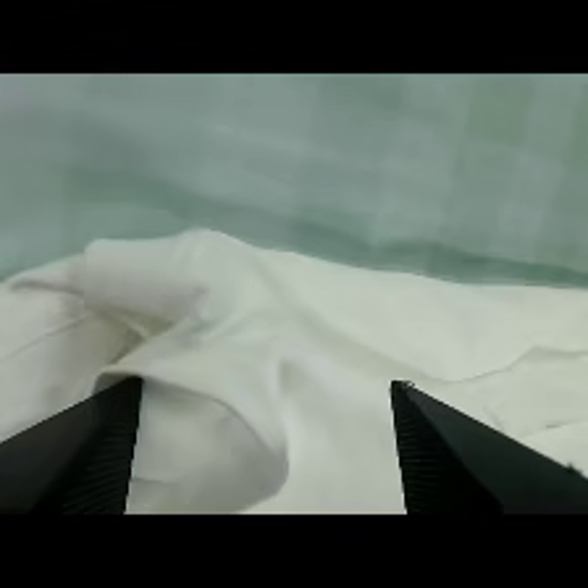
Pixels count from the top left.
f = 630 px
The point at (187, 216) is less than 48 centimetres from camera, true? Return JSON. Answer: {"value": true}
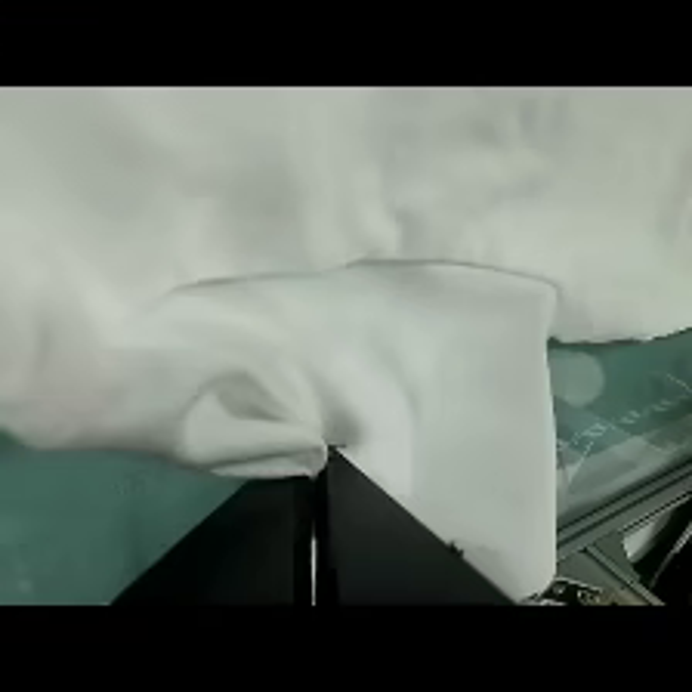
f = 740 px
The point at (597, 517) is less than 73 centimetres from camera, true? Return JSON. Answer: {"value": true}
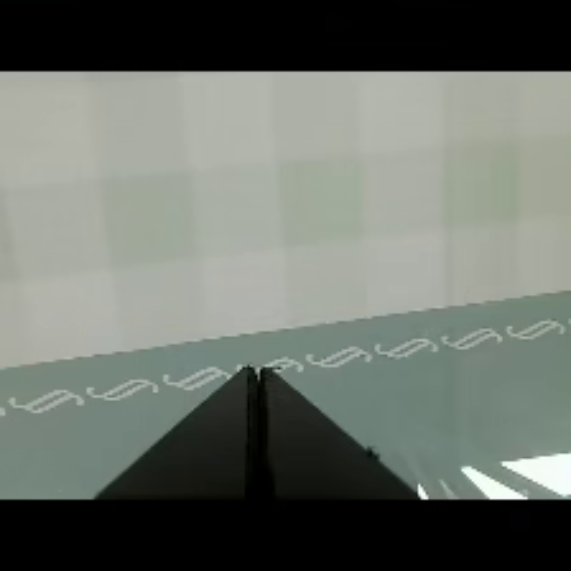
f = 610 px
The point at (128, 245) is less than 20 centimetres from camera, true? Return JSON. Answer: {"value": false}
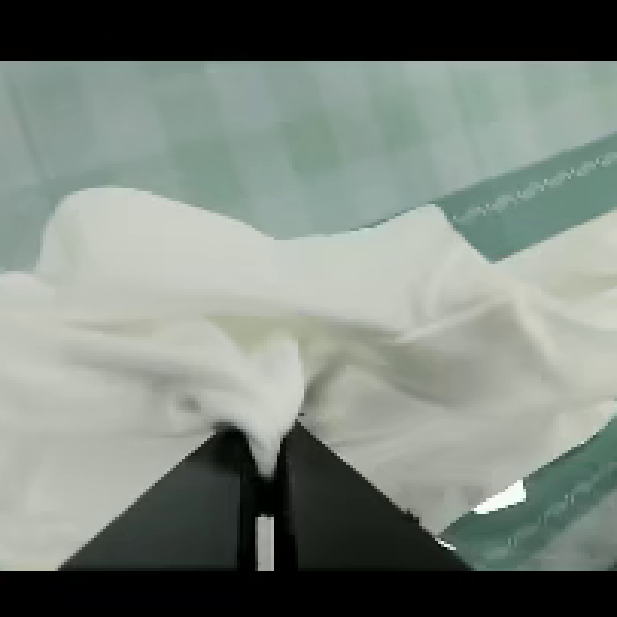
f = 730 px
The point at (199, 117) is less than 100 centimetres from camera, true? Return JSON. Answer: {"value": true}
